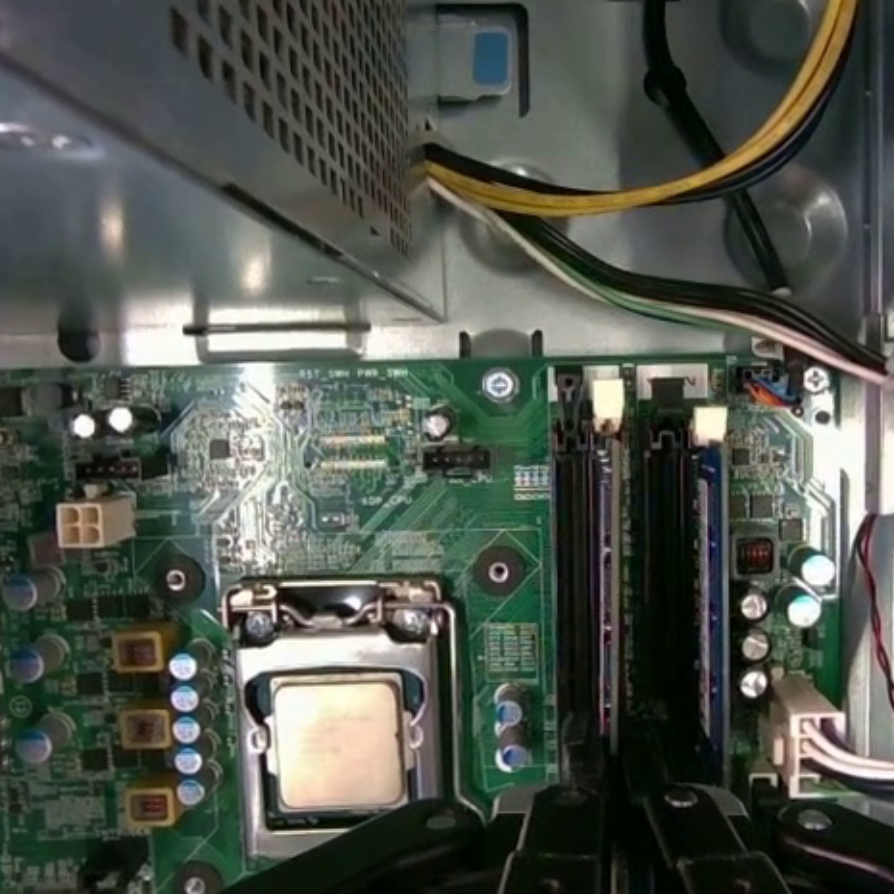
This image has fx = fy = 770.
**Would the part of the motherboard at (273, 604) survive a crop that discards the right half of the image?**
yes

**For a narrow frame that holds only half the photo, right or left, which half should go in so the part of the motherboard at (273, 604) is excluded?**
right

